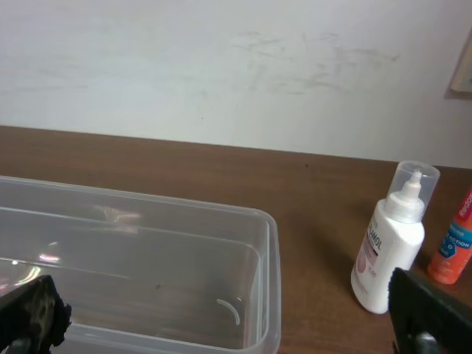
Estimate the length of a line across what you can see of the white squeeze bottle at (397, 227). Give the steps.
True size ≈ 14.3 cm
Edges: (366, 308), (422, 163)
Size in pixels = √((422 - 366)² + (308 - 163)²) = 155 px
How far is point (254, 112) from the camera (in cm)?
59.5
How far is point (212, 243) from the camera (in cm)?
28.2
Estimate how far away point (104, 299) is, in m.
0.299
